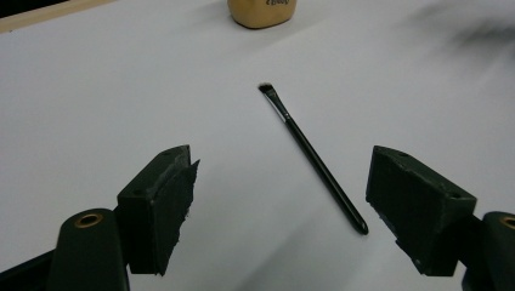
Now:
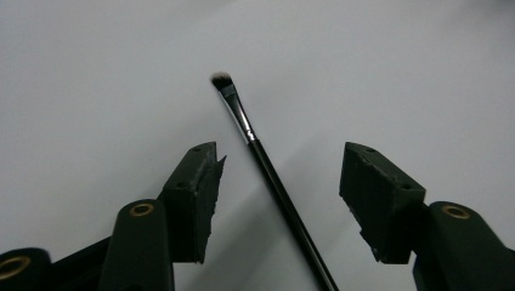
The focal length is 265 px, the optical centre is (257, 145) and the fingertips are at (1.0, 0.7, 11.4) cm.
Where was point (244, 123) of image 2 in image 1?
[282, 109]
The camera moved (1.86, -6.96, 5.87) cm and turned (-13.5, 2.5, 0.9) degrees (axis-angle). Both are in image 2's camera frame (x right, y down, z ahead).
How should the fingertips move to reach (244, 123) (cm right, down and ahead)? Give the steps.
In image 1: (282, 109)
Lens distortion: small
Corrected for the turn = (282, 109) rotated by (13.5, -2.5, -0.9) degrees = (270, 42)
Shift in y = 42 - 123 = -81 px
Pixels from centre = 42 - 145 = -103 px
Depth = (focal length * move down - pixels from centre * move ahead) / shift = (265 * (-6.96) - (-103) * 5.87) / (-81) = (-1844.4 - (-604.61)) / (-81) = -1239.79 / (-81) = 15.3 cm
Right of the camera = (x - centre x) * depth / focal length = (244 - 257) * 15.3 / 265 = -0.8 cm
Down from the camera = (y - centre y) * depth / focal length = (123 - 145) * 15.3 / 265 = -1.3 cm
From the fingertips = (right, down, depth) - fingertips = (-0.8, -1.3, 15.3) - (1.0, 0.7, 11.4) = (-1.8, -2.0, 3.9) cm
Would the fingertips close on that exact spot? no
